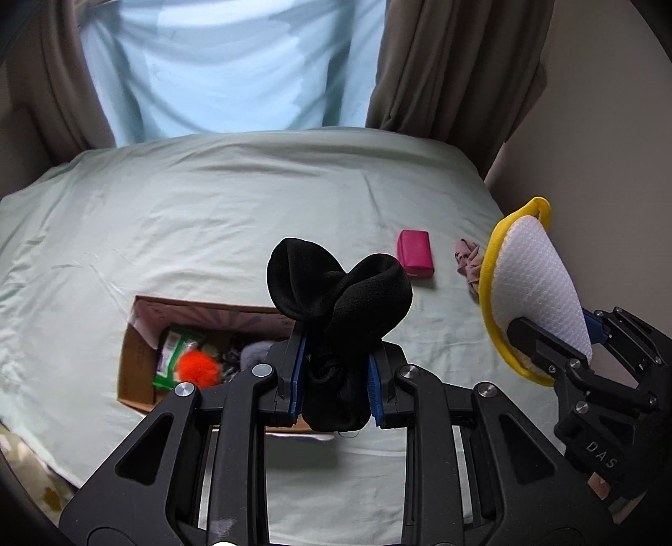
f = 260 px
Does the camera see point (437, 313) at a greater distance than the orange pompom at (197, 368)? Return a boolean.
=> True
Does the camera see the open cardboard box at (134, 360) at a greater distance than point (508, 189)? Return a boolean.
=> False
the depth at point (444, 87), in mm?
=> 645 mm
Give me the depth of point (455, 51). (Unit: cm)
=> 53.4 cm
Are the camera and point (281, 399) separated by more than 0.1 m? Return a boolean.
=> False
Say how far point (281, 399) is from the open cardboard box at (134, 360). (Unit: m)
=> 0.367 m
